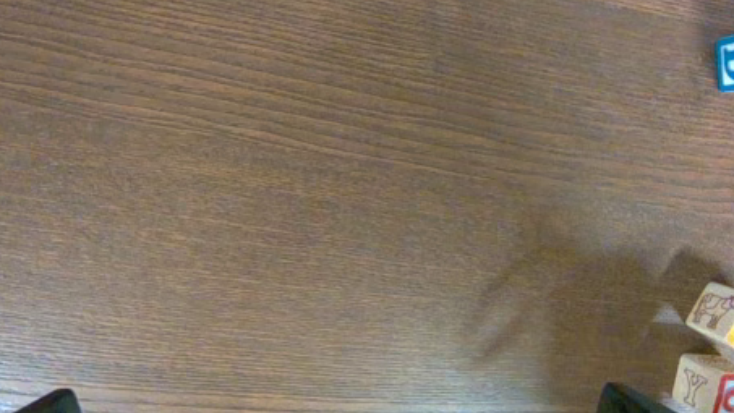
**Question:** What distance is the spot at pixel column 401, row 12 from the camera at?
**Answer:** 28.2 cm

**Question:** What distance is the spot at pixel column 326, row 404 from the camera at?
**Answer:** 29.6 cm

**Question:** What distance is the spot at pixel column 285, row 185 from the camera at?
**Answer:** 28.1 cm

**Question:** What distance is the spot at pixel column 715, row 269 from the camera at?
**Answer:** 32.7 cm

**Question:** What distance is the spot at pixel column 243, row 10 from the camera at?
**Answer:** 26.9 cm

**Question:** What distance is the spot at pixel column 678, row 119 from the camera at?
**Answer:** 31.3 cm

